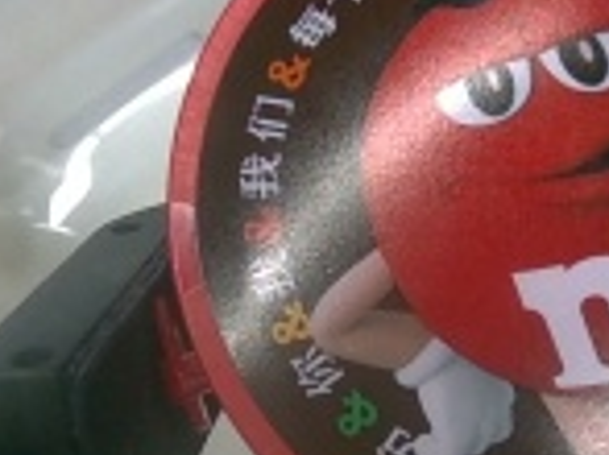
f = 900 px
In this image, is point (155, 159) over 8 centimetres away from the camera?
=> Yes
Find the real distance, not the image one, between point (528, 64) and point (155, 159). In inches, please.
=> About 4.7 inches
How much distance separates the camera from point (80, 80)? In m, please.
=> About 0.183 metres
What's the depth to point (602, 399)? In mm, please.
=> About 63 millimetres
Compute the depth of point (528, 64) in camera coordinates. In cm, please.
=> About 6.9 centimetres
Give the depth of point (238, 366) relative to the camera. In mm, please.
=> About 66 millimetres
